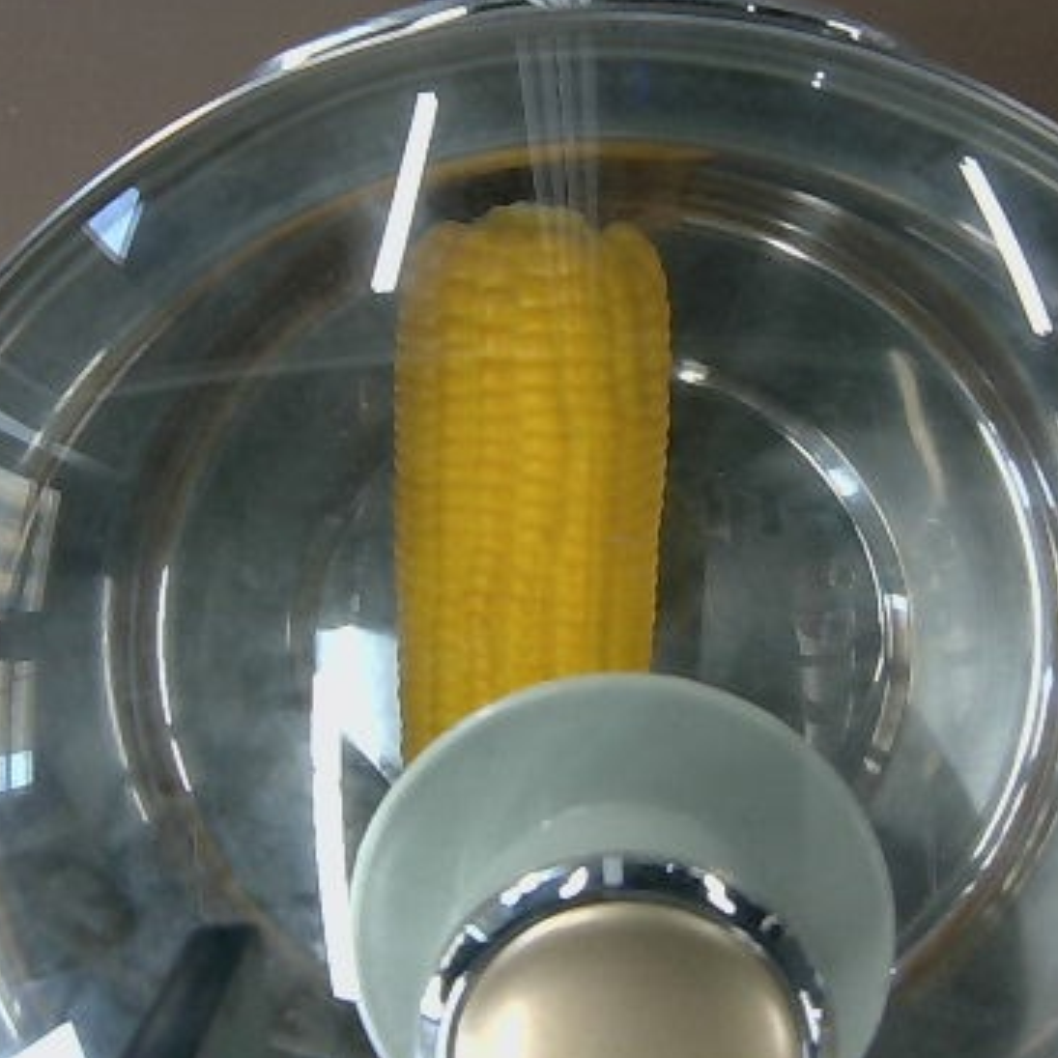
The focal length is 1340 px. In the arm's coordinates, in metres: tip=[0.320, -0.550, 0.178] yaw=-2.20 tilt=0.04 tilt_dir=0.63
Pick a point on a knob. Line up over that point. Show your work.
Knob: at (630, 1030)
Spot straight below the gripper: (665, 943)
Error right in the picture ≈ -0.004 m
Error up in the picture ≈ -0.001 m
Picture right, in the arm's axes = (cos(yaw), sin(yaw)) = (cos(-2.20), sin(-2.20)) = (-0.589, -0.808)
Picture up, in the arm's axes = (-sin(yaw), cos(yaw)) = (0.808, -0.589)
Move = error right · picture right + error up · picture up = -0.004 · (-0.589, -0.808) + (-0.001) · (0.808, -0.589) = (0.002, 0.004) m
New position = tip + move = (0.320, -0.550) + (0.002, 0.004) = (0.322, -0.546) m
Length of the move = √(0.002² + 0.004²) = 0.004 m
Lined up to begin with (within 0.02 m)? 0.004 < 0.02, so yes
